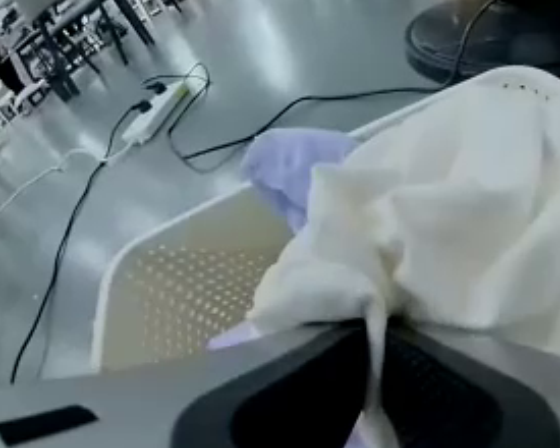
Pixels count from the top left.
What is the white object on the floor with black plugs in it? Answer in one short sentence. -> It is a power strip.
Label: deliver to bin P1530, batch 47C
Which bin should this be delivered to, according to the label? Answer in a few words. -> Bin P1530
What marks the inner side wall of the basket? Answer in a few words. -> Rows of small holes
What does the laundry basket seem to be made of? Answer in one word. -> Plastic
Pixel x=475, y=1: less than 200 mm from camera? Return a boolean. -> false
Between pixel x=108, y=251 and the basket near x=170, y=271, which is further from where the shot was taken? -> pixel x=108, y=251
